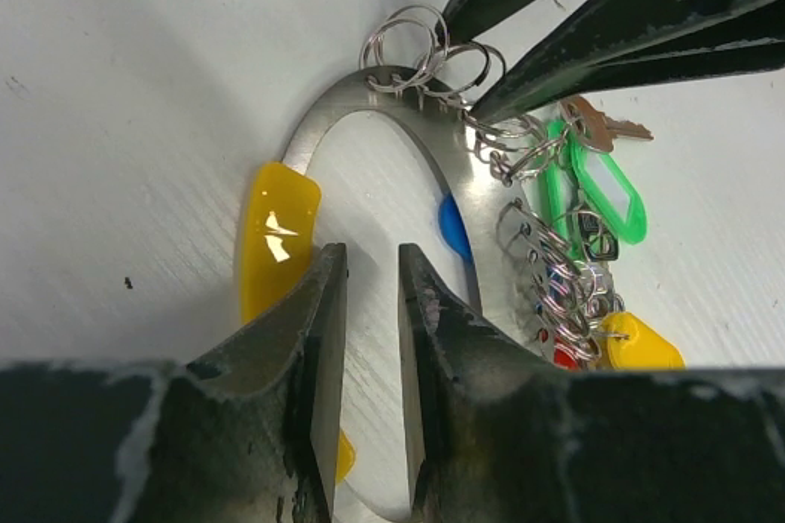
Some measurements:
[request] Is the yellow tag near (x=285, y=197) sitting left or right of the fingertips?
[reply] Hmm, left.
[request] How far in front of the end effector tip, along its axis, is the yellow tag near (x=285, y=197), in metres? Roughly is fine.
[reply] About 0.01 m along the axis.
